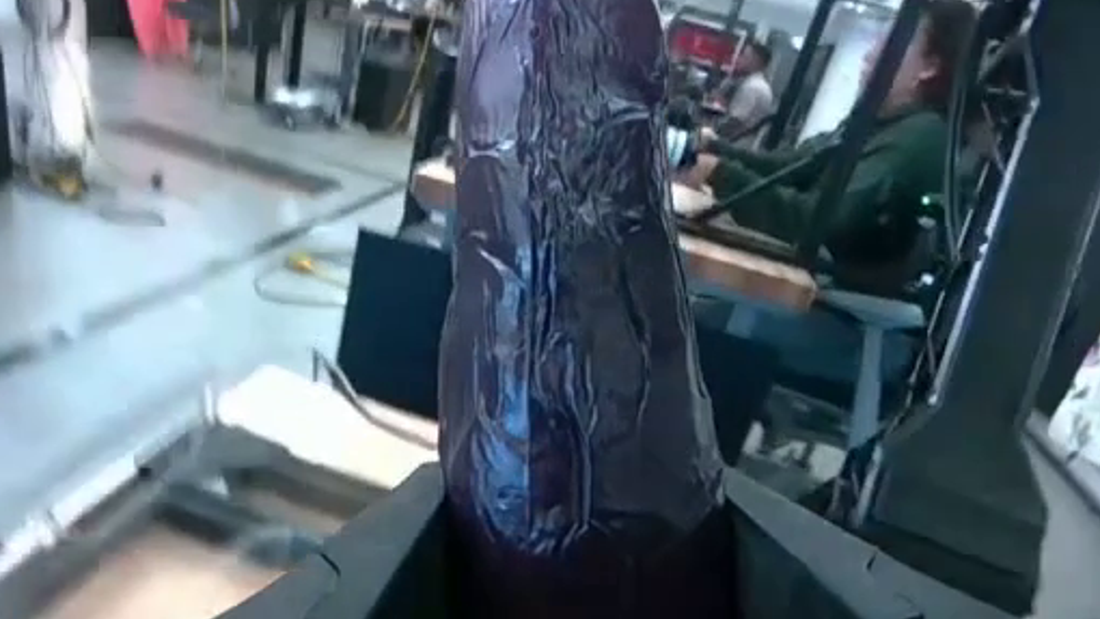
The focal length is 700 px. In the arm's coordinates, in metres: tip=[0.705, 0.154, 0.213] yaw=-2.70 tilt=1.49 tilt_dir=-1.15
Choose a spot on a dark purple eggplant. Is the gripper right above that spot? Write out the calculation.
Dark purple eggplant: at (576, 352)
Going straight down, the gripper lands at: (582, 500)
Gap right in the picture: about -0.010 m
Gap up in the picture: about -0.013 m (measured parallel to the ground, though from here the point appears above the landing spot)
Picture right, in the arm's axes = (cos(yaw), sin(yaw)) = (cos(-2.70), sin(-2.70)) = (-0.904, -0.427)
Picture up, in the arm's axes = (-sin(yaw), cos(yaw)) = (0.427, -0.904)
Move = gap right * picture right + gap up * picture up = -0.010 * (-0.904, -0.427) + (-0.013) * (0.427, -0.904) = (0.003, 0.016) m
Goal = tip + move = (0.705, 0.154) + (0.003, 0.016) = (0.708, 0.170) m
Distance to move = sqrt(0.003^2 + 0.016^2) = 0.016 m
Lined up (within 0.02 m)? 0.016 < 0.02, so yes
